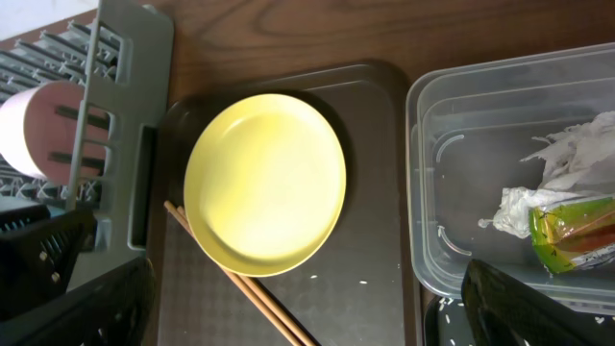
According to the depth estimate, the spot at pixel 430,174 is 27cm from the camera.
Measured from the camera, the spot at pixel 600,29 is 25cm away.
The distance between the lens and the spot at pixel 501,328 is 8cm.
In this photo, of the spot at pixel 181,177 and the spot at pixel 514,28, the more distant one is the spot at pixel 181,177.
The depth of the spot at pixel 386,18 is 32cm.
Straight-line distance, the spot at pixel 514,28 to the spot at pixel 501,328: 28cm.
